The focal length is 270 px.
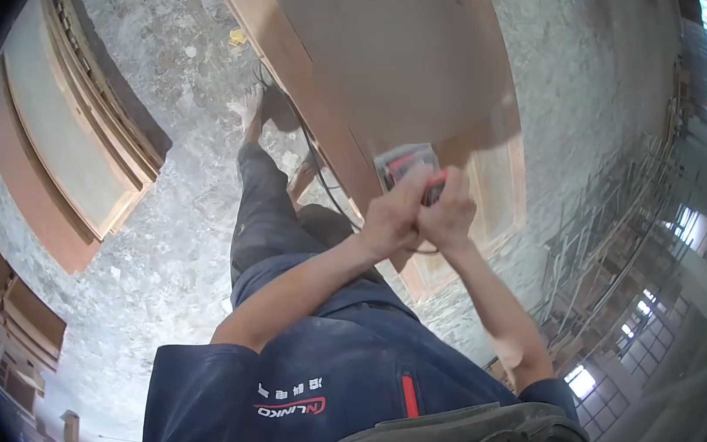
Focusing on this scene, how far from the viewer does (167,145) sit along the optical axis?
89.6 centimetres

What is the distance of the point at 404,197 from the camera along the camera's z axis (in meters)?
0.398

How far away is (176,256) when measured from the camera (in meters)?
1.157

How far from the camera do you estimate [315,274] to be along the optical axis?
1.191ft

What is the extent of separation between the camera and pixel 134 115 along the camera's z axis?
2.507ft

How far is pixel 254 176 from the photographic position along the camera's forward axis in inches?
23.89

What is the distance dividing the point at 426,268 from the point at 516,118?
17.93 inches

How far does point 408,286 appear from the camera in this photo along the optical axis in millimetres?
727

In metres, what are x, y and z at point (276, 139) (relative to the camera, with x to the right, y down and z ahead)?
(-0.324, -0.341, 1.056)

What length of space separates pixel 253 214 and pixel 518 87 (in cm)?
160.0

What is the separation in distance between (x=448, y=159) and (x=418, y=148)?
10.3 centimetres

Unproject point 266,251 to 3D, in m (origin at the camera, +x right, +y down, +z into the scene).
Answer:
(-0.162, 0.056, 0.476)

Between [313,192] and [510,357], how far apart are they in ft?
3.653

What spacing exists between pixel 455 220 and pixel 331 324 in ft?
0.795

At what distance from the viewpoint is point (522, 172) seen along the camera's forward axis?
628mm

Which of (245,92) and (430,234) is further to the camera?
(245,92)

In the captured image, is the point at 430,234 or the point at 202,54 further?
the point at 202,54

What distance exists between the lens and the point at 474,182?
0.587 m

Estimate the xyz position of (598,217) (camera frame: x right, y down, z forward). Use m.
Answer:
(2.969, -0.054, 2.230)

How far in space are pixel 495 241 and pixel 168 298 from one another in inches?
65.33
